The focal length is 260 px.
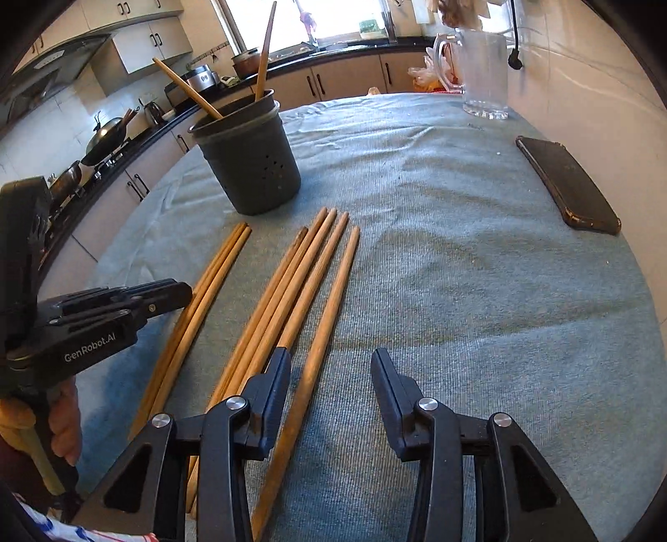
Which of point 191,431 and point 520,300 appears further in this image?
point 520,300

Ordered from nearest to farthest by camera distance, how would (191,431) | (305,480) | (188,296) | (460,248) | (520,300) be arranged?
(191,431) < (305,480) < (520,300) < (460,248) < (188,296)

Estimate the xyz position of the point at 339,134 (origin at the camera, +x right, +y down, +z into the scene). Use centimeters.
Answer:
(1.4, -20.4, 29.8)

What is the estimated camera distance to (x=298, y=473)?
0.101 meters

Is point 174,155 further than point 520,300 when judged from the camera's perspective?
Yes

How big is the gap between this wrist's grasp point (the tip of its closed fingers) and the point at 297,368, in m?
0.021

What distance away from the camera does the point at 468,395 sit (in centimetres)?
10.3

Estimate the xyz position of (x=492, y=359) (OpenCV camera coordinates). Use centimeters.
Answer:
(8.4, 3.7, 10.9)

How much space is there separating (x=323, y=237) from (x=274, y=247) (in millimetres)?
41

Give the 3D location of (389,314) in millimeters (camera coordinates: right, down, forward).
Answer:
(34, 15, 140)

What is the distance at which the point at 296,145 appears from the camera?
0.309 m

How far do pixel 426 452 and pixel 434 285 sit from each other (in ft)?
0.338

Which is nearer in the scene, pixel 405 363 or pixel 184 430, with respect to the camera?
pixel 184 430

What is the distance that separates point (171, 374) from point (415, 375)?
6.10 inches

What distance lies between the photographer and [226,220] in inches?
9.41

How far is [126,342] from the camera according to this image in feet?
0.344

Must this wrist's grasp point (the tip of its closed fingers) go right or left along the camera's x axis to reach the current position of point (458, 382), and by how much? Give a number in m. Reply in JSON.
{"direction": "right", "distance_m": 0.063}

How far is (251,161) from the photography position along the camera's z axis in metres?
0.184

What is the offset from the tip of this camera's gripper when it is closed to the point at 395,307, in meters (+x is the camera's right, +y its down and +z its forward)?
(0.037, -0.025, 0.013)

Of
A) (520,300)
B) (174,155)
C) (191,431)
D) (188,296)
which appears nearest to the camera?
(191,431)

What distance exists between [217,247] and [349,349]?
15.7 centimetres

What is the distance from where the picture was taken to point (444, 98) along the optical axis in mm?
341

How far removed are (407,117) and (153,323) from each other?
40.3 cm

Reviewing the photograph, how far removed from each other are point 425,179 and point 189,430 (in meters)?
0.238

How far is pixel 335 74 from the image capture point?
992 mm

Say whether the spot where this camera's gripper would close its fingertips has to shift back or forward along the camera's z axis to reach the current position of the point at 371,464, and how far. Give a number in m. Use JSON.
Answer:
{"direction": "back", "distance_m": 0.032}

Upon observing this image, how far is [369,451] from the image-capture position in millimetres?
101
